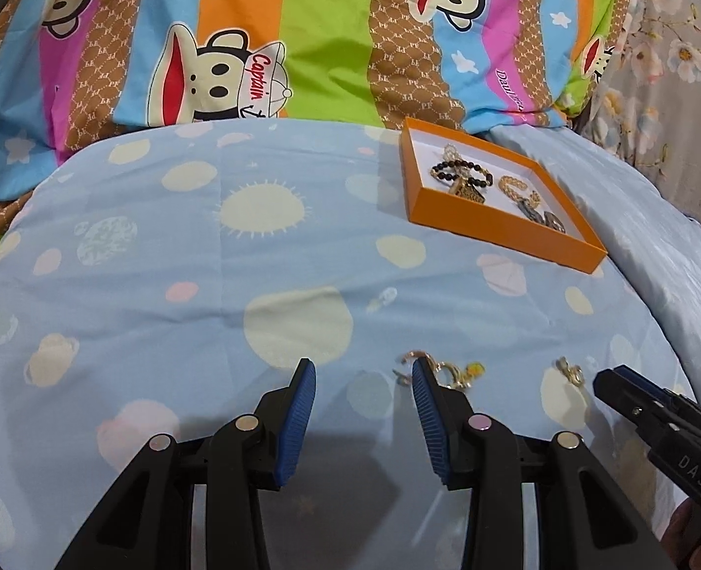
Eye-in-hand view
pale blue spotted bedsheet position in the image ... (x=273, y=281)
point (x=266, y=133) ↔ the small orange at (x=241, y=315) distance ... No small orange in this image.
